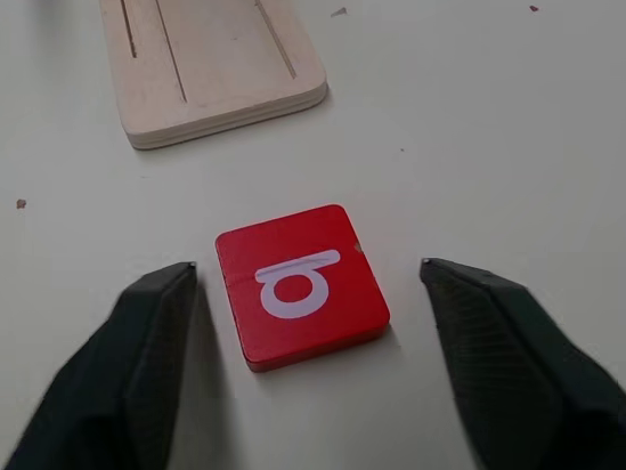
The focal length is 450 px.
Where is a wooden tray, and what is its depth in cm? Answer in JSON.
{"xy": [211, 51], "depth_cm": 14.9}
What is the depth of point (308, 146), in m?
0.134
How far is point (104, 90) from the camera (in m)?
0.149
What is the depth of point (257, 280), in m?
0.102
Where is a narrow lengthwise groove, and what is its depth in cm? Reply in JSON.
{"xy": [283, 51], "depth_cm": 14.7}
